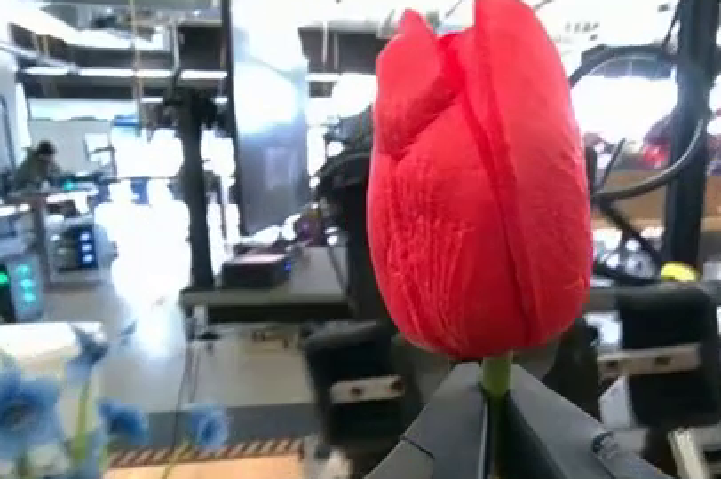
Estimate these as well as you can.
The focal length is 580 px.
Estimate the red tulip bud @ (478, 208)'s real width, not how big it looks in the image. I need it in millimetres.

Best guess: 33 mm.

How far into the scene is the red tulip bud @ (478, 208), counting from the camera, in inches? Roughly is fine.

Estimated at 3 in.

